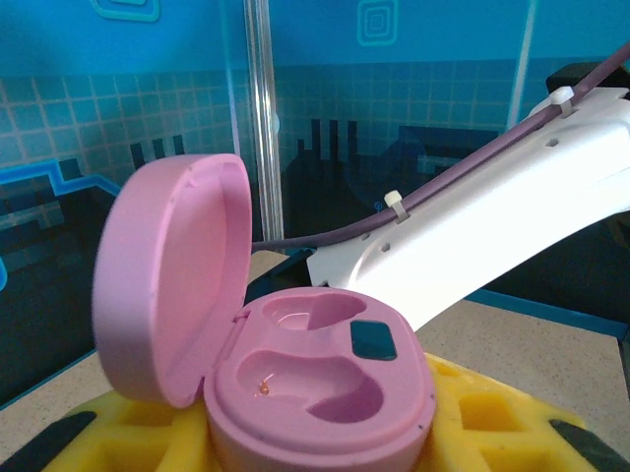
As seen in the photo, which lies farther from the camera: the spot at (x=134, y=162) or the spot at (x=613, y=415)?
The spot at (x=134, y=162)

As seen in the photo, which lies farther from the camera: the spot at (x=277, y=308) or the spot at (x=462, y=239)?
The spot at (x=462, y=239)

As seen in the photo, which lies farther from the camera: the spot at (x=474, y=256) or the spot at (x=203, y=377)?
The spot at (x=474, y=256)

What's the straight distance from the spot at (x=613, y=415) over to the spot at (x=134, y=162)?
About 76.4 cm

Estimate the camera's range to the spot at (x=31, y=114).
About 49.5 cm

